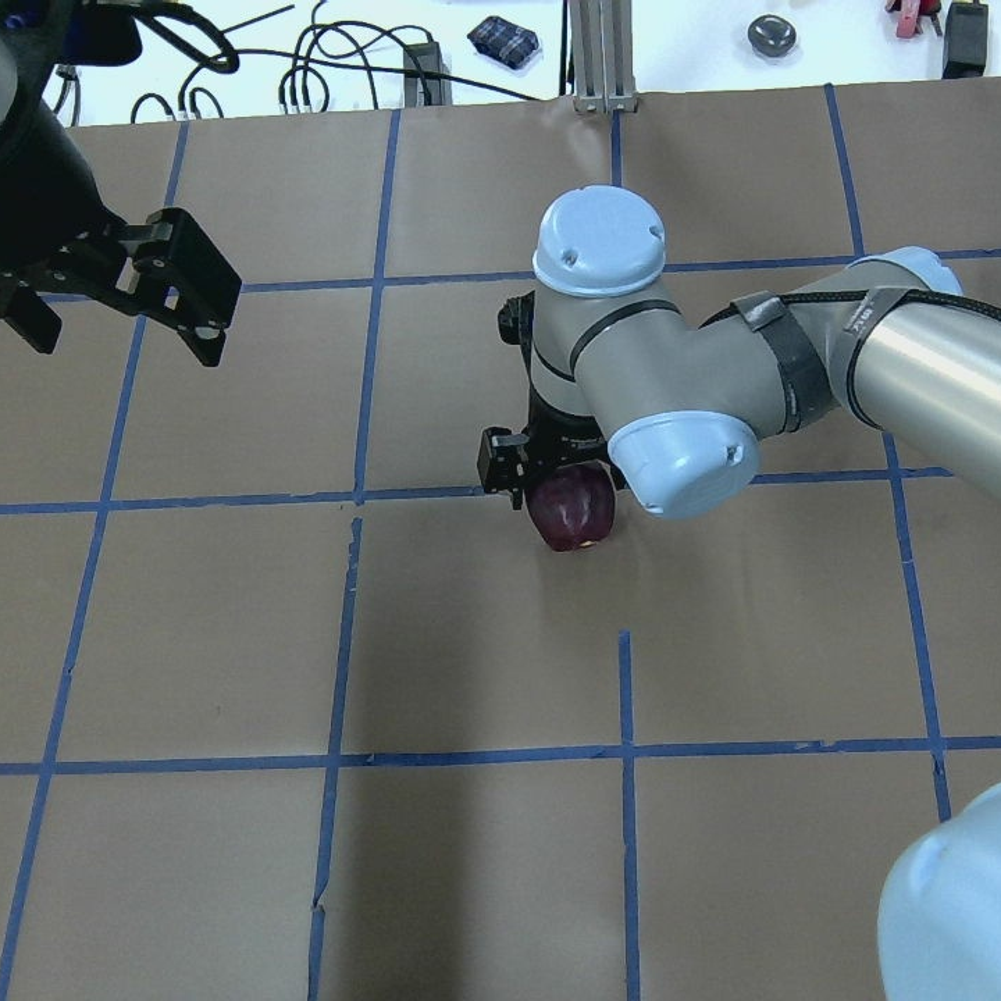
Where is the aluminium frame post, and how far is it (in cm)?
(599, 31), 97.4 cm
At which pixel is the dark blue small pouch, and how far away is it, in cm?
(505, 42), 120.9 cm
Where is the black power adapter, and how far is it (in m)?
(964, 49), 1.154 m
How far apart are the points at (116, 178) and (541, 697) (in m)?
0.76
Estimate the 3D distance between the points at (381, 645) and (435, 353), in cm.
29.4
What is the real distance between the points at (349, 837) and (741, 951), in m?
0.31
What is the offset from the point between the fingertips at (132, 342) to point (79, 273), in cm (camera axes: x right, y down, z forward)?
1.8, -1.7, -8.7
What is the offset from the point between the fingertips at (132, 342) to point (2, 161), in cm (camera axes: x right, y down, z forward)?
2.6, -4.3, -15.5
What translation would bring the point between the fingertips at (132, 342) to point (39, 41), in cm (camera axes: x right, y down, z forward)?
3.3, -9.4, -14.4
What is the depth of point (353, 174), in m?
1.05
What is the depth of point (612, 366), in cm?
55.2
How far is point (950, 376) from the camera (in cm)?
45.6
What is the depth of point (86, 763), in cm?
80.5
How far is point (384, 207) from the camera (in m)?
1.04
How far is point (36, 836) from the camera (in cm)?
78.3
